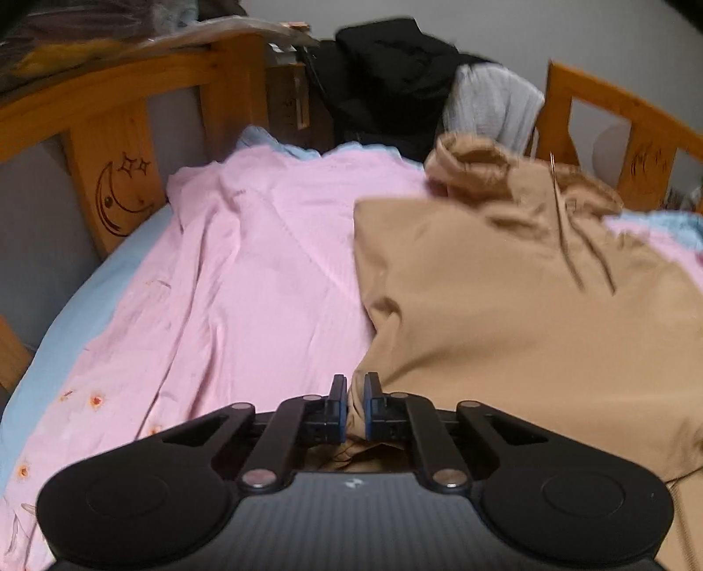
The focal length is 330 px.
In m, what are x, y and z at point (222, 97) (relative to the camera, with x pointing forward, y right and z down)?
(0.425, -0.218, -0.339)

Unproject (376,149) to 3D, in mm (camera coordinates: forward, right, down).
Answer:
(458, 31, -235)

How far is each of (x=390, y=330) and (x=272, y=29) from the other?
50.4 cm

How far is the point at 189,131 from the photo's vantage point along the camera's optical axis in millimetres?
402

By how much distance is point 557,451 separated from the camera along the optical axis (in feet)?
0.202

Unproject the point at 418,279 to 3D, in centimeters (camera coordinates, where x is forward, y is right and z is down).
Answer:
(21.6, 4.2, -1.7)

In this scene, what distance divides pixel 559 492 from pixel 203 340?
0.221 metres

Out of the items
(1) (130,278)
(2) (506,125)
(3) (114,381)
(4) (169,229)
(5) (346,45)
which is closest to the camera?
(3) (114,381)

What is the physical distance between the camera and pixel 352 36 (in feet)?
2.025

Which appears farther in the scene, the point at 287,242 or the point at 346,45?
the point at 346,45

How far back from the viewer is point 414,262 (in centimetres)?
22.3

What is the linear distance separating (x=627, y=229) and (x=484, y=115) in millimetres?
538

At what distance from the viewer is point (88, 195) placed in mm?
243

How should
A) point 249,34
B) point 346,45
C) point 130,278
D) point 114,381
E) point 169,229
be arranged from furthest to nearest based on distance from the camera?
point 346,45
point 249,34
point 169,229
point 130,278
point 114,381

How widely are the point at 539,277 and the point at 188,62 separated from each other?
1.667ft

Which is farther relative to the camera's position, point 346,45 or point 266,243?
point 346,45

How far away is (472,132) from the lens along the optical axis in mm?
771

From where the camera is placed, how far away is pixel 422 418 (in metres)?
0.088

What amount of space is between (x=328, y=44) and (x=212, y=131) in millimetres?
474

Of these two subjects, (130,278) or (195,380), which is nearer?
(195,380)

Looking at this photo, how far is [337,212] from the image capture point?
0.328 metres

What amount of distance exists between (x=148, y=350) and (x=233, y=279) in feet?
0.295

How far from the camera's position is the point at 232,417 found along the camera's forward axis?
0.282ft
